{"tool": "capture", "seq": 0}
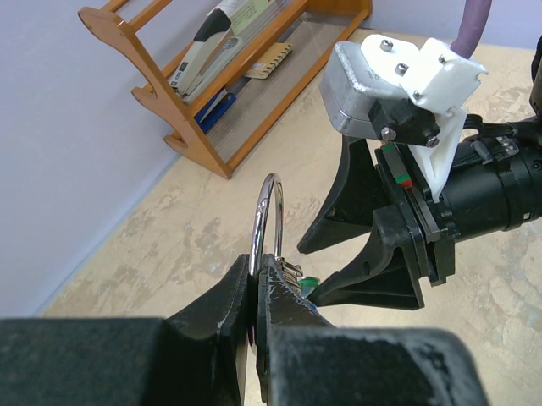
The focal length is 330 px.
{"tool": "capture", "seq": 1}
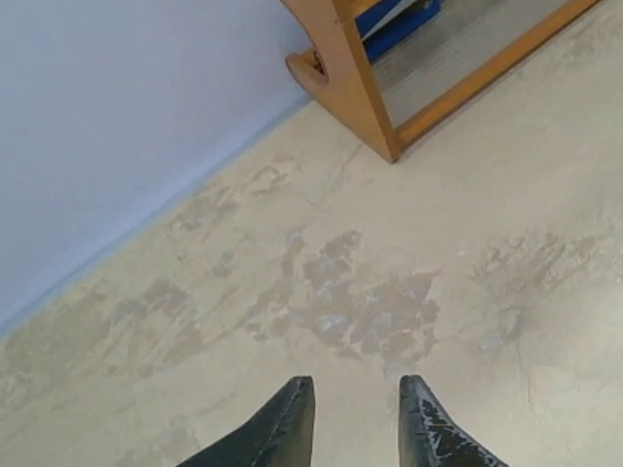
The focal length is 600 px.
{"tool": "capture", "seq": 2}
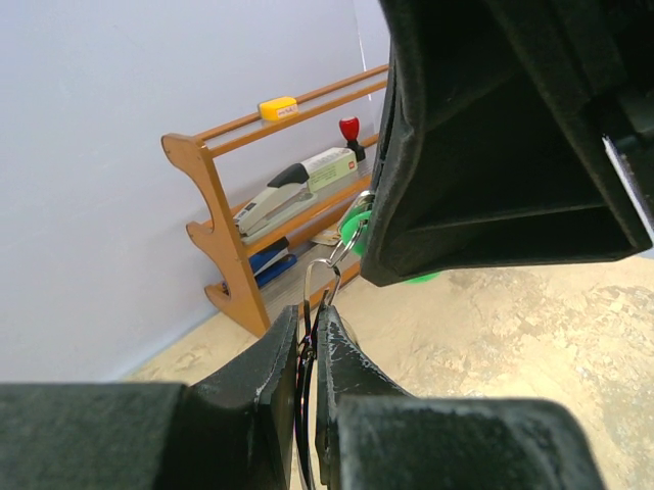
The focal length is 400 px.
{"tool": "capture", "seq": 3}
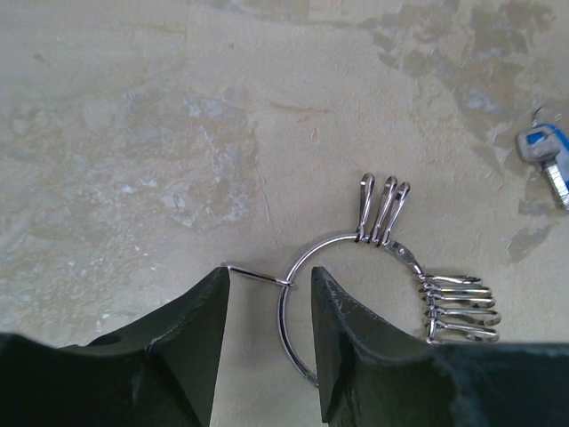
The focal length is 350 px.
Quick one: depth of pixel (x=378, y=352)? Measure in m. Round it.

0.07 metres

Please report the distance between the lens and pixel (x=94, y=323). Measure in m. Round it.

0.17 metres

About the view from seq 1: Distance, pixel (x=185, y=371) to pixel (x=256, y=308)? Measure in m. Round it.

0.08 metres

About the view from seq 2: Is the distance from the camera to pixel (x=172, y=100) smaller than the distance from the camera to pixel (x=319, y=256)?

yes

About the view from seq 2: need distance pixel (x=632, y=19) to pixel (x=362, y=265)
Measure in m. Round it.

0.09 metres

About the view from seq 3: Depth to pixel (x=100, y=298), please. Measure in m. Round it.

0.17 metres

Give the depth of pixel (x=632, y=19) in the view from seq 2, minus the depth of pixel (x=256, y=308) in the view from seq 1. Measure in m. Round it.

-0.47 metres

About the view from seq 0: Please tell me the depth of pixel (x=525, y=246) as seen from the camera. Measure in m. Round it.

0.39 metres

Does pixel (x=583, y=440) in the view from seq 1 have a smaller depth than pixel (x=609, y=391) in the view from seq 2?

yes

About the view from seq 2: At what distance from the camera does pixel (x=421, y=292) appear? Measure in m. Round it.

0.61 metres

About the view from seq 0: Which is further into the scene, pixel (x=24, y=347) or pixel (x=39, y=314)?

pixel (x=39, y=314)

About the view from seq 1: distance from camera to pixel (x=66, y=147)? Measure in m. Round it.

0.60 metres

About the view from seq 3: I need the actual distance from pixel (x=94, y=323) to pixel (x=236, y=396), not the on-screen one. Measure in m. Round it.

0.08 metres

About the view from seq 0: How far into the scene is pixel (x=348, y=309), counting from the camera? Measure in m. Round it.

0.42 metres

